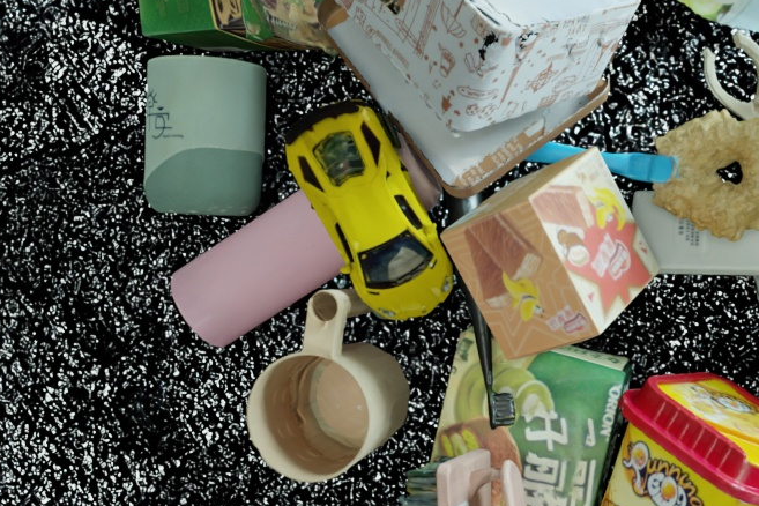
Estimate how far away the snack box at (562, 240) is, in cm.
67.3
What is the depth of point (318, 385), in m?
0.683
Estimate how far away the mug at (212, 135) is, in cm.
76.3
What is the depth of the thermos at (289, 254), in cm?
74.1
